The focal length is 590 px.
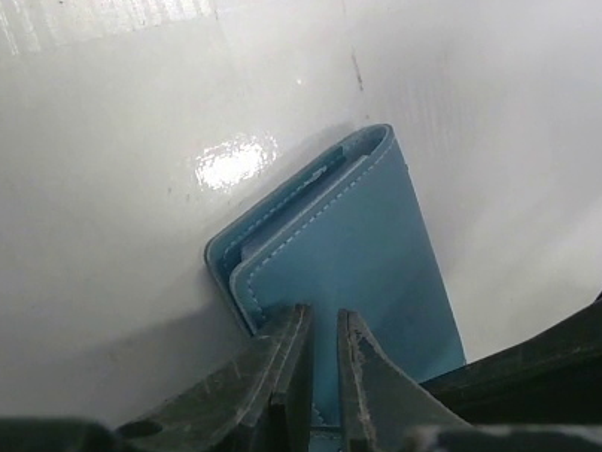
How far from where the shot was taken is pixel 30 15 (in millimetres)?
120

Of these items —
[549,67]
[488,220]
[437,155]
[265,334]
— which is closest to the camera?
[265,334]

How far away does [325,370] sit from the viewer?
170 millimetres

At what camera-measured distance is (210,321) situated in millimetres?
159

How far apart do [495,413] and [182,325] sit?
0.266 feet

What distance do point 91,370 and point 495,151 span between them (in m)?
0.194

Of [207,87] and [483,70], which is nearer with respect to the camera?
[207,87]

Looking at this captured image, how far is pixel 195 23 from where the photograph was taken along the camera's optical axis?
0.481ft

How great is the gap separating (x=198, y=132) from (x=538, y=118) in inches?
7.86

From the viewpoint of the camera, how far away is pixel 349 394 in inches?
3.49

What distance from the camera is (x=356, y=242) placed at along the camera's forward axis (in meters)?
0.173

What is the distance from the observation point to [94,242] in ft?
0.440

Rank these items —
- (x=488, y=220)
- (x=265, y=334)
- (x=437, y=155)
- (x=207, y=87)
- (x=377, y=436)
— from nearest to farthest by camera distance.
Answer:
(x=377, y=436) < (x=265, y=334) < (x=207, y=87) < (x=437, y=155) < (x=488, y=220)

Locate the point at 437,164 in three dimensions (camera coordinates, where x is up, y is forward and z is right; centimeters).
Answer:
(2.4, 22.7, 5.3)

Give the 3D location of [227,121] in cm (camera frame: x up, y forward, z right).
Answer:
(2.7, 15.6, -1.9)

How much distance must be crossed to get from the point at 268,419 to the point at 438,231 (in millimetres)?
159

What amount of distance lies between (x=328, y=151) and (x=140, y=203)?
0.206 feet

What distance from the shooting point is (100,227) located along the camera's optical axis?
5.30 inches

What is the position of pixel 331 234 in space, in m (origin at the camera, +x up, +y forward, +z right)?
(-0.002, 0.165, 0.008)

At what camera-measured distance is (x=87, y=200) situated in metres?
0.132

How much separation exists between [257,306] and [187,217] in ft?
0.094

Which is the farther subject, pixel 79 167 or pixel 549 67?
pixel 549 67

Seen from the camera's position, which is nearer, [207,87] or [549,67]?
[207,87]
